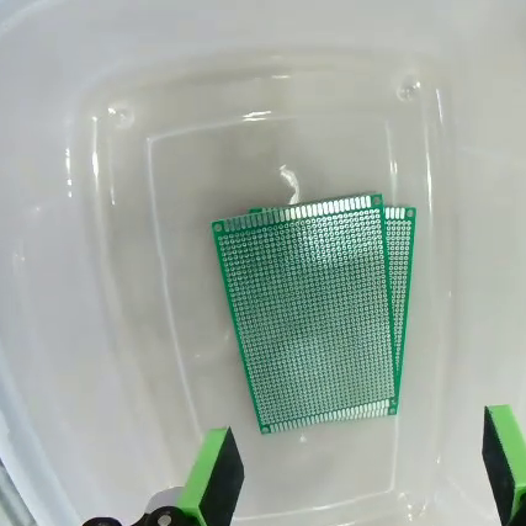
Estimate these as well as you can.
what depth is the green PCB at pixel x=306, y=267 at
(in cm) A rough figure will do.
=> 22 cm
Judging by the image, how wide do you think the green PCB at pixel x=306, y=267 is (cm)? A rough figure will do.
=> 8 cm
